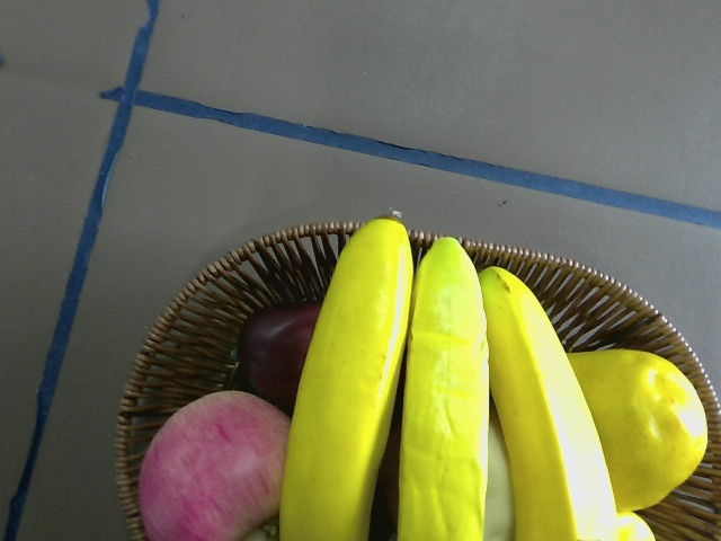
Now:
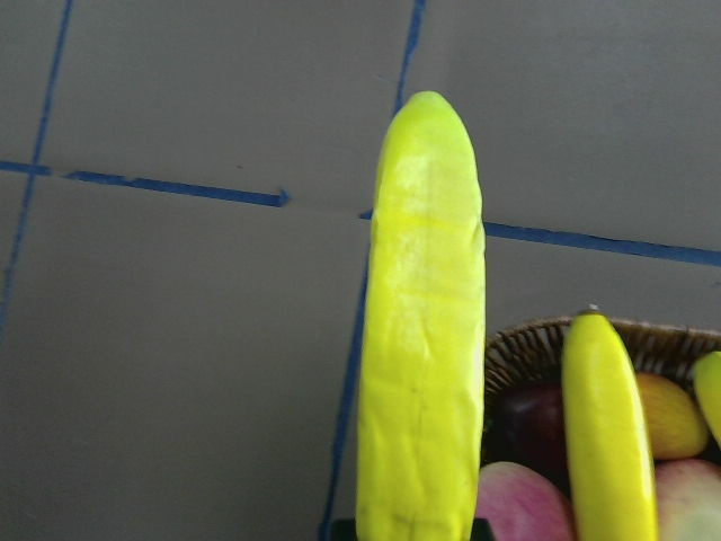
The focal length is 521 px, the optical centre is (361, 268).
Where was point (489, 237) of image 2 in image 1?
[263, 132]
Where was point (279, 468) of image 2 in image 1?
out of view
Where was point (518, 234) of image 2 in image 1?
[297, 133]
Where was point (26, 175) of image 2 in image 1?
out of view
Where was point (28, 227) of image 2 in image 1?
out of view
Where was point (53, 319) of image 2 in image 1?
out of view
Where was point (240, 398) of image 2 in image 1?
out of view
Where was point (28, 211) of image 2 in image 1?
out of view
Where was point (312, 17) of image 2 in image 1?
out of view
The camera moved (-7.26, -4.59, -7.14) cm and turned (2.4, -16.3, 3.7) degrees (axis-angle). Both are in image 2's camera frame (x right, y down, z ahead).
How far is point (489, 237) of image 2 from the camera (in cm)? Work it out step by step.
Same point in image 1: (263, 132)
Lens distortion: small
With the camera's turn undone = (263, 132) rotated by (-2.4, 16.3, -3.7) degrees = (405, 159)
Disparity in x = 405 - 489 = -84 px
Pixels from centre = 405 - 361 = 44 px
Depth = (focal length × move right - pixels from centre × move ahead) / disparity = (521 × (-7.26) - 44 × (-7.14)) / (-84) = (-3782.46 - (-314.16)) / (-84) = -3468.3 / (-84) = 41.3 cm
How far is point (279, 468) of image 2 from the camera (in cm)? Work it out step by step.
Same point in image 1: out of view, so can't triangulate
Depth ≈ 45.1 cm
